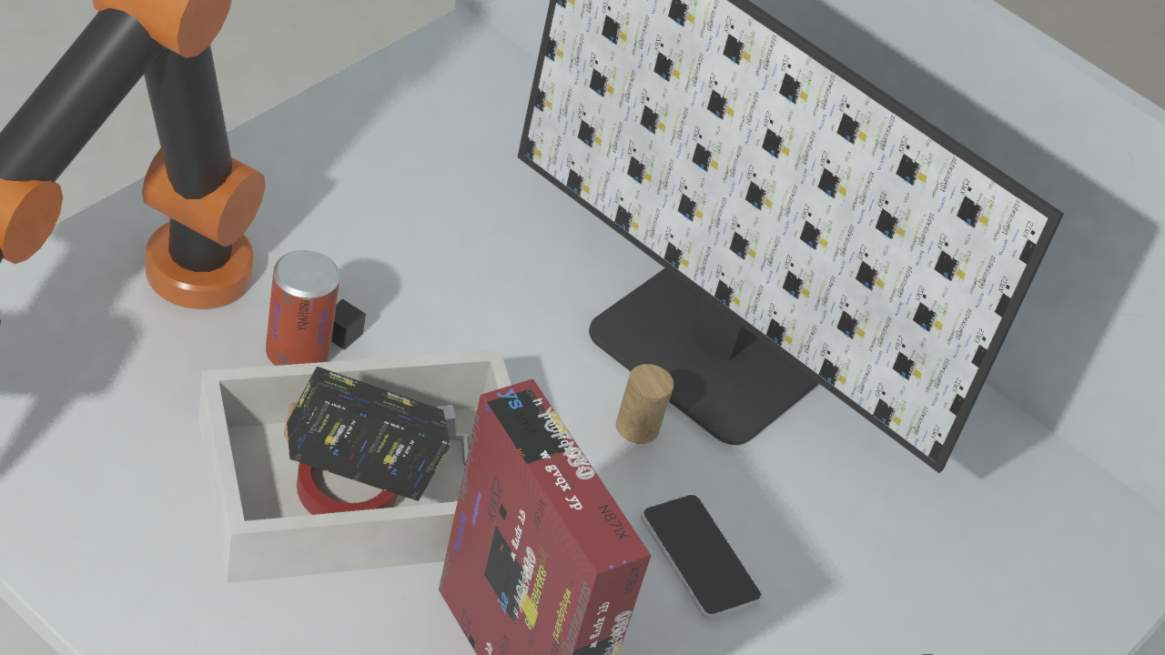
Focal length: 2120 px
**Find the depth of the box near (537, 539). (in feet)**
Roughly 5.9 feet.

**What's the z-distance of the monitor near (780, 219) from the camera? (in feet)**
Roughly 6.9 feet.

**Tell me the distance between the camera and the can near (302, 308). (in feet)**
Roughly 6.9 feet.

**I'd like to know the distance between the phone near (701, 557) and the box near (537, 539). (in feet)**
Roughly 1.1 feet.

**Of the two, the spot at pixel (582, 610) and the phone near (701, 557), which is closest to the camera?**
The spot at pixel (582, 610).

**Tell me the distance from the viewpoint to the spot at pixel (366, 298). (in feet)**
Roughly 7.4 feet.

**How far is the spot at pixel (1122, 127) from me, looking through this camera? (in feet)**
Roughly 6.8 feet.

